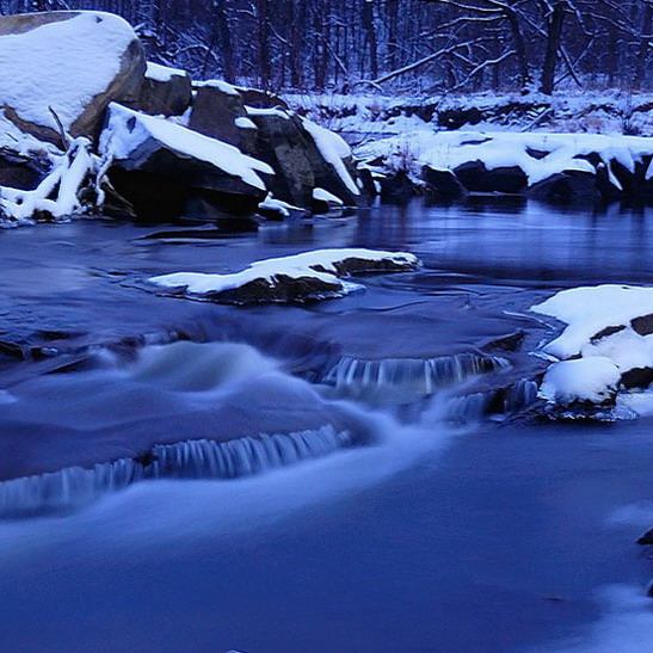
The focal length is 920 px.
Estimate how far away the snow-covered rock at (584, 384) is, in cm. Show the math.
Edge pixels: (541, 382), (621, 380)
Real size ≈ 38.1 cm
Size in pixels = sqrt((621 - 541)^2 + (382 - 380)^2) = 80 px
Distance = focal length * real size / size in pixels = 920 * 38.1 / 80 = 438.1 cm
